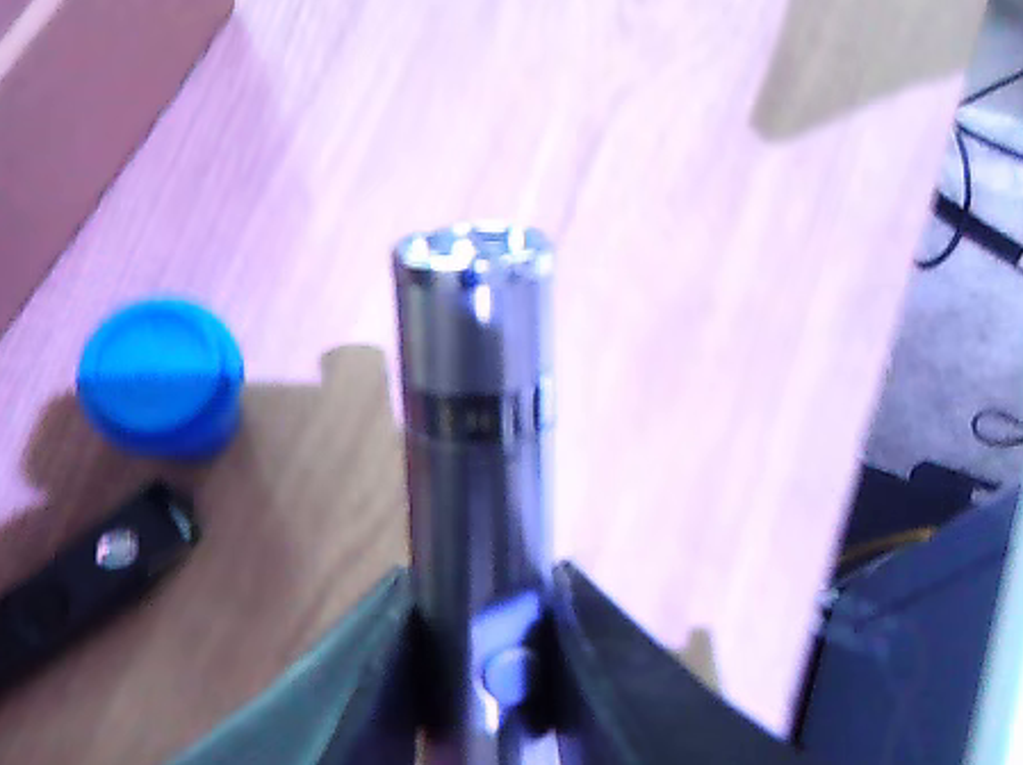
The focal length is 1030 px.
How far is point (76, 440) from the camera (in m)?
0.27
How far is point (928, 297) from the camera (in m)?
1.25
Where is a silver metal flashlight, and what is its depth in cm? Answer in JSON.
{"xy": [472, 285], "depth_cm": 9.8}
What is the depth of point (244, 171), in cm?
29.9
